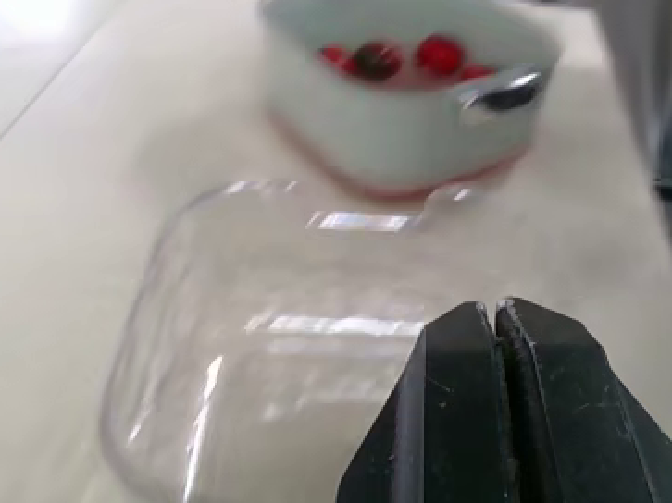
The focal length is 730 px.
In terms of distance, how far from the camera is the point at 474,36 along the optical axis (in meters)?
0.48

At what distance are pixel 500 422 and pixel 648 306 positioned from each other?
330mm

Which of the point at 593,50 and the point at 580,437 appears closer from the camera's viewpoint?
the point at 580,437

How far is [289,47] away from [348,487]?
1.171ft

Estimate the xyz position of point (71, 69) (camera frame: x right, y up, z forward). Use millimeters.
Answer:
(-175, 122, 511)

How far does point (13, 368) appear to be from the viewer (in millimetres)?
311

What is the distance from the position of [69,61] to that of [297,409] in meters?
0.34

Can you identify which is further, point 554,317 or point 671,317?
point 671,317

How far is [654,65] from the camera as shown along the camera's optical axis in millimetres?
988

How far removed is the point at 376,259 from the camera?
372 millimetres

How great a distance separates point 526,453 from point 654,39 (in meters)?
1.04

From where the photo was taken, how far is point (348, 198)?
408 mm

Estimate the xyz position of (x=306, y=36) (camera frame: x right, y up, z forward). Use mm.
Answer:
(-18, 136, 467)

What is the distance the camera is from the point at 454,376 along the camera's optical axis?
0.07m

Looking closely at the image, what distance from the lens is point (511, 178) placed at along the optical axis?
1.441ft

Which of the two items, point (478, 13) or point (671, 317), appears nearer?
point (671, 317)

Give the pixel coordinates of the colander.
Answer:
(408, 76)

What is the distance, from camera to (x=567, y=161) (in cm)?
46.0
